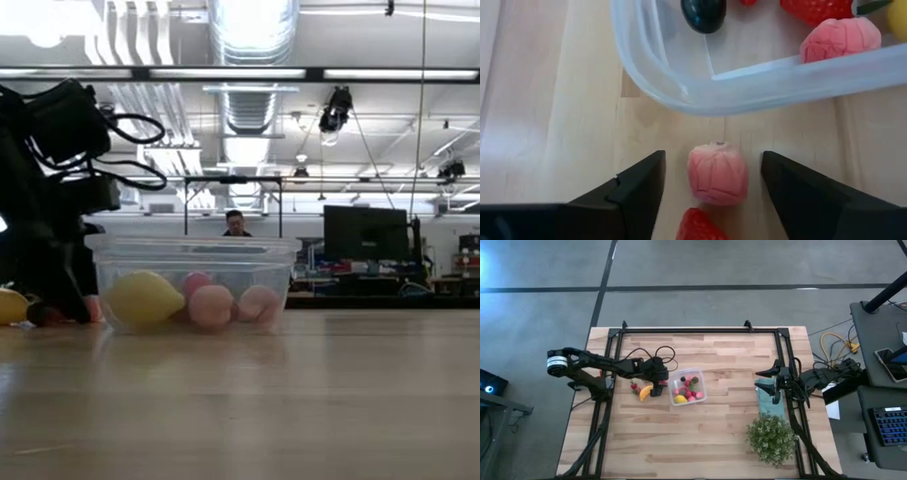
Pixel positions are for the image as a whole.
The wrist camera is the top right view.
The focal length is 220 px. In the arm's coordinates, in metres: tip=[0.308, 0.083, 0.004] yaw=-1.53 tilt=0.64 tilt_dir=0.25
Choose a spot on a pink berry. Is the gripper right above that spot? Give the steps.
Pink berry: at (718, 174)
Where the gripper would land: (715, 159)
Error right in the image ≈ 0.002 m
Error up in the image ≈ -0.008 m
Image right, in the arm's axes = (cos(yaw), sin(yaw)) = (cos(-1.53), sin(-1.53)) = (0.041, -0.999)
Image up, in the arm's axes = (-sin(yaw), cos(yaw)) = (0.999, 0.041)
Move = error right · image right + error up · image up = 0.002 · (0.041, -0.999) + (-0.008) · (0.999, 0.041) = (-0.008, -0.002) m
Goal = tip + move = (0.308, 0.083) + (-0.008, -0.002) = (0.300, 0.081) m
Distance to move = √((-0.008)² + (-0.002)²) = 0.008 m
Lined up (within 0.02 m)? 0.008 < 0.02, so yes
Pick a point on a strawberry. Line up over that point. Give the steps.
Strawberry: at (697, 225)
Where the gripper would land: (715, 159)
Error right in the image ≈ -0.009 m
Error up in the image ≈ -0.031 m
Image right, in the arm's axes = (cos(yaw), sin(yaw)) = (cos(-1.53), sin(-1.53)) = (0.041, -0.999)
Image up, in the arm's axes = (-sin(yaw), cos(yaw)) = (0.999, 0.041)
Move = error right · image right + error up · image up = -0.009 · (0.041, -0.999) + (-0.031) · (0.999, 0.041) = (-0.031, 0.008) m
Goal = tip + move = (0.308, 0.083) + (-0.031, 0.008) = (0.277, 0.091) m
Distance to move = √((-0.031)² + 0.008²) = 0.032 m
Lined up already (within 0.02 m)? 0.032 ≥ 0.02, so no
